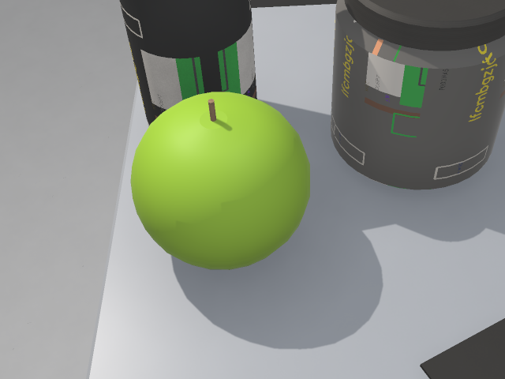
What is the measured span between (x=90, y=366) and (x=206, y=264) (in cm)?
6.7

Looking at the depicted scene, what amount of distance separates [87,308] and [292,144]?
102.0 centimetres

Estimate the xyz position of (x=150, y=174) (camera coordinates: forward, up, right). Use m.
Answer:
(0.282, 0.006, -0.043)

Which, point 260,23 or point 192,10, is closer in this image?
point 192,10

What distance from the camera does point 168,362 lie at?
29.4 cm

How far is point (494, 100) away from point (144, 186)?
16.4 centimetres

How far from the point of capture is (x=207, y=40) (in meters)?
0.313

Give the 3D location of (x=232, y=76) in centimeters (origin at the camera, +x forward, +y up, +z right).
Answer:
(33.6, 5.6, -1.0)

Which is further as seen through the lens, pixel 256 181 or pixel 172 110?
pixel 172 110

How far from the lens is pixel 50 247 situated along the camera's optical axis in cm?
132.9

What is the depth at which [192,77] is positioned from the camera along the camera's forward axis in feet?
1.071

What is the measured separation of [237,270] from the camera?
324 millimetres

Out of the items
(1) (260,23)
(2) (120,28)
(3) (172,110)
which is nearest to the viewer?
(3) (172,110)

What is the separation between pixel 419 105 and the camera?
11.91 inches

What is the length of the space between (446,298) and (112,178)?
1202 mm

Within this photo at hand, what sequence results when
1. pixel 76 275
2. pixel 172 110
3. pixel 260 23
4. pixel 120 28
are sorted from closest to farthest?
1. pixel 172 110
2. pixel 260 23
3. pixel 76 275
4. pixel 120 28

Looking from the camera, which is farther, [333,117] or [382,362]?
[333,117]

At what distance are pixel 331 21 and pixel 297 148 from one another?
189 millimetres

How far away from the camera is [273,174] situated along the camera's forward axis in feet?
0.912

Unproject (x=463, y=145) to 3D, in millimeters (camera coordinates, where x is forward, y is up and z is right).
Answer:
(324, 21, 101)

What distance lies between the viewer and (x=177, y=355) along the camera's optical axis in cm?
29.5

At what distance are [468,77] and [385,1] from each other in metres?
0.048

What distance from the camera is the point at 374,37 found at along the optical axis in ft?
0.970
